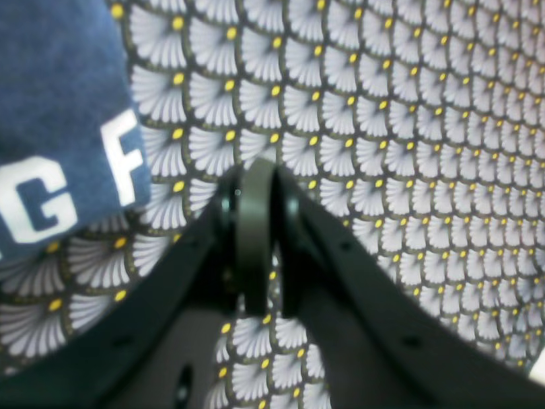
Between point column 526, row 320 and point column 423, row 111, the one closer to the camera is point column 423, row 111.
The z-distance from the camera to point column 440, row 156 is 0.278m.
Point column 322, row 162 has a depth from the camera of 0.225m.
